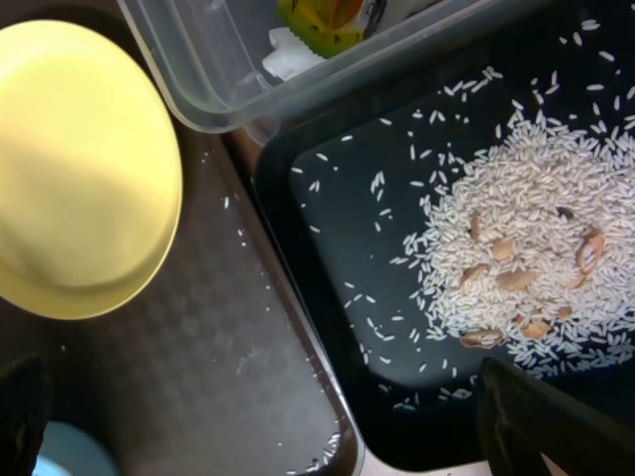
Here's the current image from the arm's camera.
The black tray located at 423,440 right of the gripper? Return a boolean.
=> true
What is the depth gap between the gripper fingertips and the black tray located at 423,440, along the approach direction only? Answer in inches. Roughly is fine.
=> Estimated 4 in.
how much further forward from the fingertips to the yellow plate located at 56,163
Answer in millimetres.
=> 206 mm in the pointing direction.
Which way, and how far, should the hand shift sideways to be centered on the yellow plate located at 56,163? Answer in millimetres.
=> About 135 mm to the left, I think.
